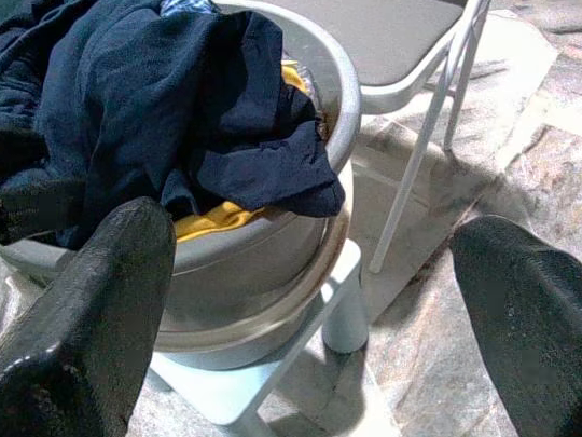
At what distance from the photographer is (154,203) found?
9.7 centimetres

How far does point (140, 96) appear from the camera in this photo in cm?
23.4

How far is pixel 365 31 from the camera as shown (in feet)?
2.328

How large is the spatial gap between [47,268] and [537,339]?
0.257m

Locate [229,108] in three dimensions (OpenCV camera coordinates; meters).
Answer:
(-0.036, -0.063, 0.249)

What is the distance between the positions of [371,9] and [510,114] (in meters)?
0.574

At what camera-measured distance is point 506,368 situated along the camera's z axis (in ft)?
0.276

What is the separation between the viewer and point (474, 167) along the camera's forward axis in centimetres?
103.9

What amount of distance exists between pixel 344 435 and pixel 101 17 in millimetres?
690

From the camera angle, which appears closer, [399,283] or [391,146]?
[399,283]

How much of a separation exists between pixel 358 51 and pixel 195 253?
53.3cm

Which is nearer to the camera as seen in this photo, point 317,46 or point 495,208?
point 317,46

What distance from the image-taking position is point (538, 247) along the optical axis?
0.264ft

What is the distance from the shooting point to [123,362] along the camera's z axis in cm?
7.2

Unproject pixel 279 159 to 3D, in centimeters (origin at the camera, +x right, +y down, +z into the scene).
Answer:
(-0.7, -3.3, 24.7)

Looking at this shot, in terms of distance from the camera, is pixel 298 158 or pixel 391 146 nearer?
pixel 298 158

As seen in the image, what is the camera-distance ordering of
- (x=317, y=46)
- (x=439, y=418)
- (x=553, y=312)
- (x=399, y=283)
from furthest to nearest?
(x=399, y=283)
(x=439, y=418)
(x=317, y=46)
(x=553, y=312)

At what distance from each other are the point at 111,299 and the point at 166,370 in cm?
53.9

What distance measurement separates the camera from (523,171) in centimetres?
102.2

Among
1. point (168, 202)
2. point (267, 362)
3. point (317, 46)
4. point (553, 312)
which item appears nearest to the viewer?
point (553, 312)

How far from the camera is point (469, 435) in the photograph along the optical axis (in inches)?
27.72

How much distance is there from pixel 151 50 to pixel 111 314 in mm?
210

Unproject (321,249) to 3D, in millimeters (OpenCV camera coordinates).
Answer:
(27, 28, 383)
